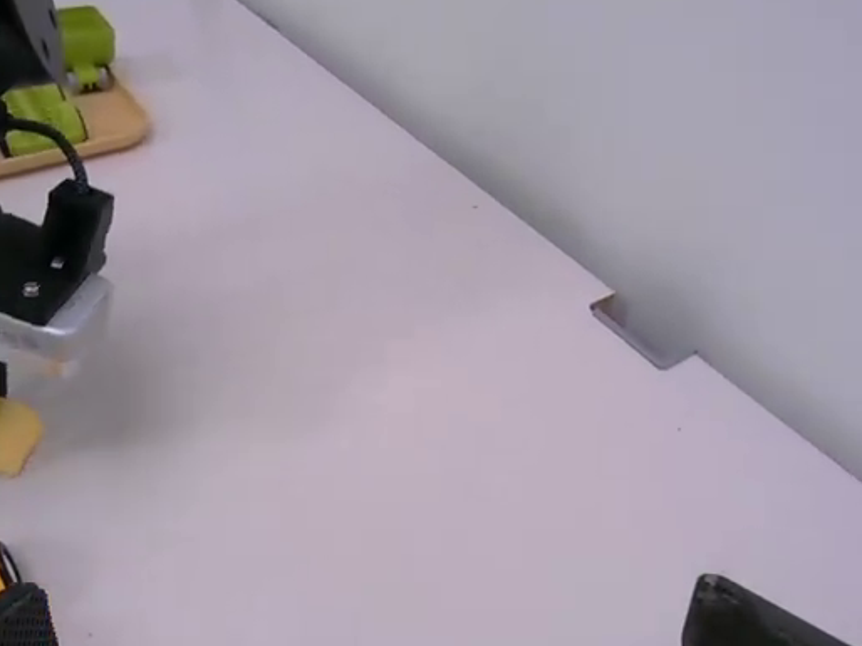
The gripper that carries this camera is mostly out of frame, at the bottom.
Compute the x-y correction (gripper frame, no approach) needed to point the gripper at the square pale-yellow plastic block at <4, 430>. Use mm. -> 173 mm left, 88 mm down
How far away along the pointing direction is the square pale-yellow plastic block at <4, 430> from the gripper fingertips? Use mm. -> 199 mm
